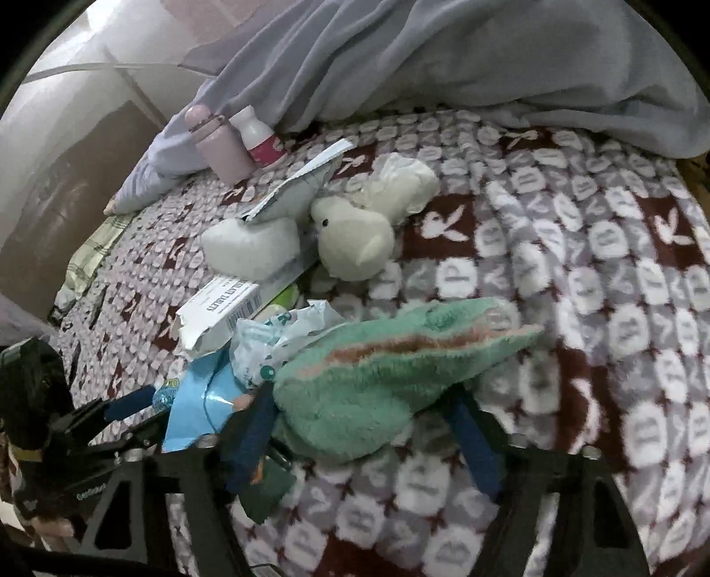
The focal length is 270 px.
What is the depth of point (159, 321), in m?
0.289
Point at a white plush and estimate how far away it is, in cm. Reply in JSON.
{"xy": [250, 253], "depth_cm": 14.8}
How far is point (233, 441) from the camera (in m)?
0.075
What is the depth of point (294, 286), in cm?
18.1
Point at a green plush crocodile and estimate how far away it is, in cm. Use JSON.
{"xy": [349, 393], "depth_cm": 10.7}
